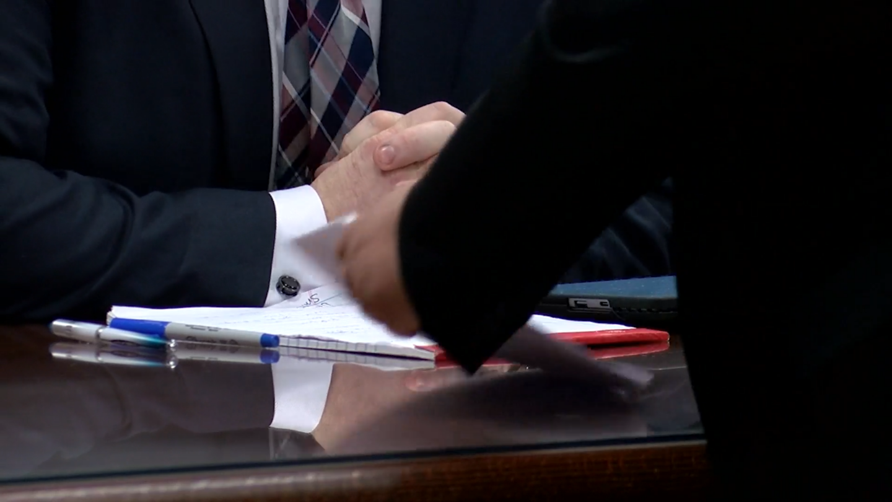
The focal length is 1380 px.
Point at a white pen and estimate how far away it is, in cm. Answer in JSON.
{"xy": [196, 333], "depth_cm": 99.7}
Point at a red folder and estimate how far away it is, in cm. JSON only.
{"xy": [595, 344], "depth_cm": 100.8}
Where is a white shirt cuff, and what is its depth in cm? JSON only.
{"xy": [288, 230], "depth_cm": 125.4}
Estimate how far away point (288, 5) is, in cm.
147.3
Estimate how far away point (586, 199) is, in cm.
71.9
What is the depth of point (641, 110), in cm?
70.0
